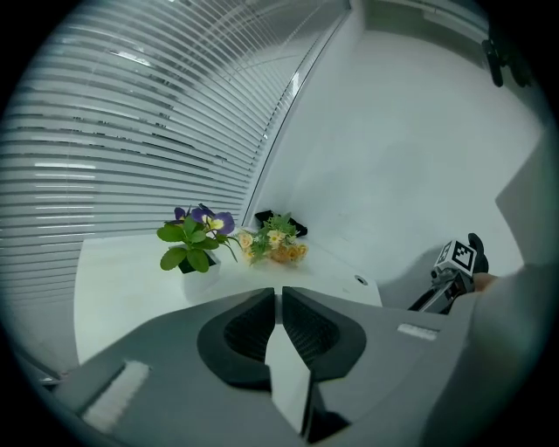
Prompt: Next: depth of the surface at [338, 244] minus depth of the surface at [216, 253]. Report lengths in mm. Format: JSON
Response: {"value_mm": 325}

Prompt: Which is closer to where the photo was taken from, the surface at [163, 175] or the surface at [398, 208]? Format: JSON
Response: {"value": "surface at [163, 175]"}

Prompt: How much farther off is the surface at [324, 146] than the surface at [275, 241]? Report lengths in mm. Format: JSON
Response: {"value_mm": 309}

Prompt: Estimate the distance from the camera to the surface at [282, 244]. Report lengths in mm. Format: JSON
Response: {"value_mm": 353}

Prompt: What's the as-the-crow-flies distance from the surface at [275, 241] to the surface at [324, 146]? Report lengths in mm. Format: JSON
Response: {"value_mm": 616}

